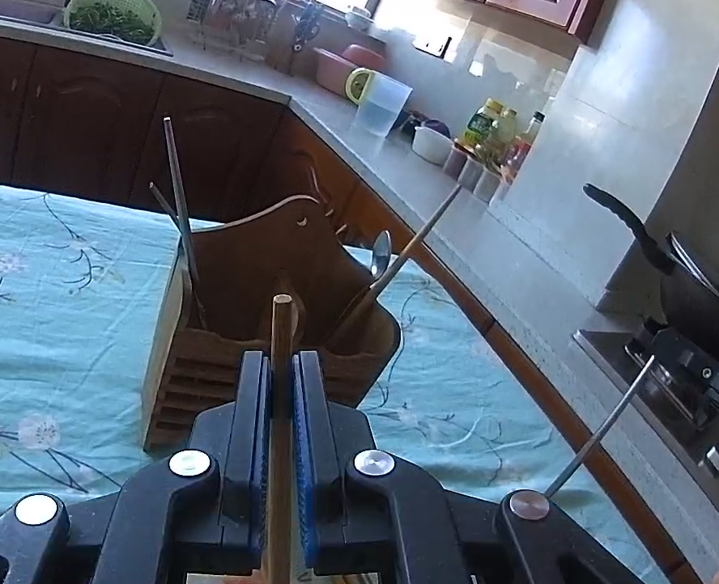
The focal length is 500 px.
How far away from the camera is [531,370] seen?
0.658 m

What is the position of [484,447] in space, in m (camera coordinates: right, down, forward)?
(0.134, 0.164, 0.497)

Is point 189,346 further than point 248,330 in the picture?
No

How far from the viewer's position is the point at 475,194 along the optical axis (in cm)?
122.9

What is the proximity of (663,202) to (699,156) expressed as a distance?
0.127 metres

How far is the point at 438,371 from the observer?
0.582 metres

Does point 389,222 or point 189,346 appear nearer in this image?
point 189,346

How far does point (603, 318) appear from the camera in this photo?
0.880 metres

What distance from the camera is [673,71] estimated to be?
30.31 inches

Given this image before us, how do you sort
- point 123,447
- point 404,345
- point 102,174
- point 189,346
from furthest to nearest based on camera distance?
point 102,174 → point 404,345 → point 123,447 → point 189,346

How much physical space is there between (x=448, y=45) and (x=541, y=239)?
96.3 centimetres

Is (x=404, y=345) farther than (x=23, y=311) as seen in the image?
Yes

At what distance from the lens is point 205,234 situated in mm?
303

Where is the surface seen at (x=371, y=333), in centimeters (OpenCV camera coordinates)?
(0.9, 2.9, 34.9)

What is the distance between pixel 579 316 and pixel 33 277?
813 millimetres

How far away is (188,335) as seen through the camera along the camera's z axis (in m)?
0.270

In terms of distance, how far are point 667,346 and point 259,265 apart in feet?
0.847

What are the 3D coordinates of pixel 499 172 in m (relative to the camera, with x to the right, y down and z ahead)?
(0.350, -0.282, 1.165)

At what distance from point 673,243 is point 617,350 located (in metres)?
0.196

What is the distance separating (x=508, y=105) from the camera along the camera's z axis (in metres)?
1.389

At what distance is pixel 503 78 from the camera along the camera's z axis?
1.412 meters

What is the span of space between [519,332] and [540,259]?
15.41 inches

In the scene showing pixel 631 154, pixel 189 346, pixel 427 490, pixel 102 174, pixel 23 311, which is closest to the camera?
pixel 427 490
